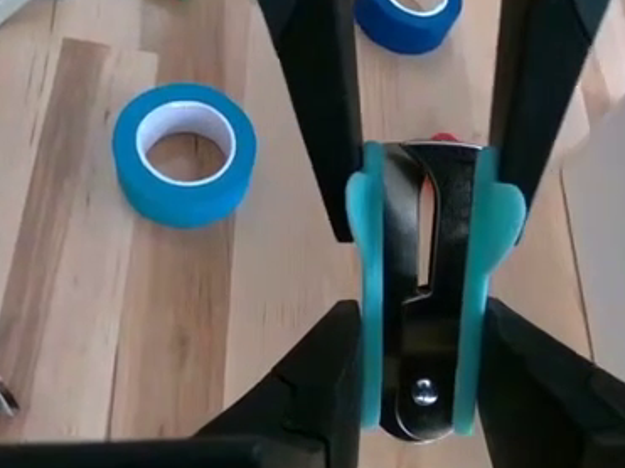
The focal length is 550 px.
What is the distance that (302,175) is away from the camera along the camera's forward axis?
0.280 meters

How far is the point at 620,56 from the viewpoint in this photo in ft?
1.221

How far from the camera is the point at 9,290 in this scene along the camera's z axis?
231 mm

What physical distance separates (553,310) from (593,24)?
23.4cm

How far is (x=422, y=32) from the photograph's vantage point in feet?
1.020

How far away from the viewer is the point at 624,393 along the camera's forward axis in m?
0.064

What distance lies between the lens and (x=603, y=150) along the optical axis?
0.905 feet

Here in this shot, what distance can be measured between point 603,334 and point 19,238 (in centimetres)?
27.9

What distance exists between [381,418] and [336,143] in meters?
0.050

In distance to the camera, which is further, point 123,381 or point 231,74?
point 231,74

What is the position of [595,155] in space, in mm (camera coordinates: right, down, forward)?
(155, -43, 282)

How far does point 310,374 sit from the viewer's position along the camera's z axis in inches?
2.93

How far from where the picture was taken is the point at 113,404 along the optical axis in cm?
22.4

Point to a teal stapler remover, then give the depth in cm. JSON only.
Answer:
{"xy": [422, 276], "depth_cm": 10.1}

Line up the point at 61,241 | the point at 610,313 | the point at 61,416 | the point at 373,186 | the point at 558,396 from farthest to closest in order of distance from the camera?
the point at 610,313
the point at 61,241
the point at 61,416
the point at 373,186
the point at 558,396

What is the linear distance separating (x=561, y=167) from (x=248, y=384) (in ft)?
0.732

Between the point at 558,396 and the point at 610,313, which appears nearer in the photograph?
the point at 558,396

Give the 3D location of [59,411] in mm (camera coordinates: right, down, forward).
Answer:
(-96, 68, 219)
